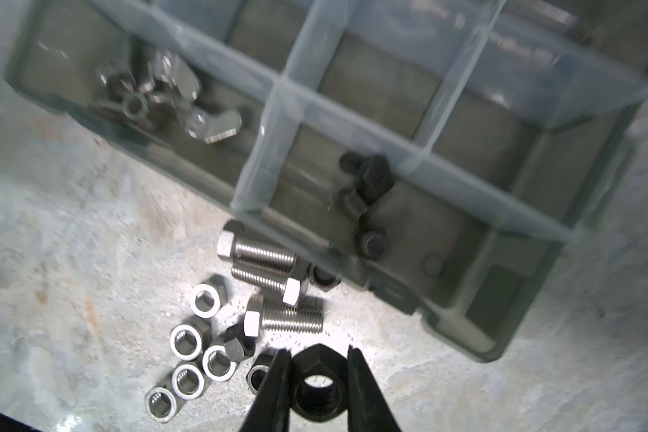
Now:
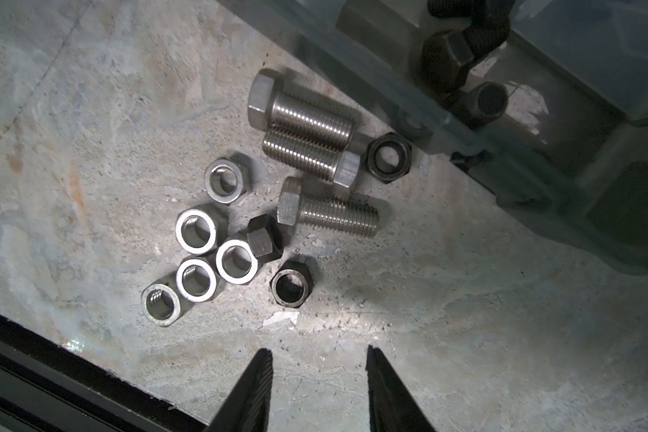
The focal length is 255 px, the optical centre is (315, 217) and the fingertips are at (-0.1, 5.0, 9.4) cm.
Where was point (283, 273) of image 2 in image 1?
[255, 368]
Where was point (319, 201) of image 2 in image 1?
[276, 310]
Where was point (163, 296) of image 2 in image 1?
[162, 396]
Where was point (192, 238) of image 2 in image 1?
[183, 346]
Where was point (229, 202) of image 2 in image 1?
[210, 316]
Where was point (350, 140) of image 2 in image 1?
[294, 264]
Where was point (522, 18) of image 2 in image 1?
[401, 174]
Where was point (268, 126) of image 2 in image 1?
[234, 258]
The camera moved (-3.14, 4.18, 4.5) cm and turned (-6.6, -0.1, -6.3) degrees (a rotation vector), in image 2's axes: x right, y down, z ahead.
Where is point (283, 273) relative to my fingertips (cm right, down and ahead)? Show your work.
In image 1: (255, 368)
Lens distortion: small, but non-square pixels can throw off triangulation
Estimated depth ≈ 13.2 cm
Right of the camera ≈ -1.7 cm
Down from the camera ≈ 2.7 cm
Offset = (right, down, depth) - fingertips = (-1.7, 2.7, 13.2) - (-0.1, 5.0, 9.4) = (-1.6, -2.3, 3.8) cm
Would closing now pinch that exact spot? no
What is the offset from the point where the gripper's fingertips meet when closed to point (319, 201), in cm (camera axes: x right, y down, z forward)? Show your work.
In image 1: (276, 310)
Lens distortion: small, but non-square pixels can throw off triangulation
Estimated depth ≈ 12.3 cm
Right of the camera = (x - centre x) · depth / focal length = (319 - 315) · 12.3 / 255 = 0.2 cm
Down from the camera = (y - centre y) · depth / focal length = (201 - 217) · 12.3 / 255 = -0.8 cm
Offset = (right, down, depth) - fingertips = (0.2, -0.8, 12.3) - (-0.1, 5.0, 9.4) = (0.3, -5.8, 2.9) cm
Would closing now pinch that exact spot? no
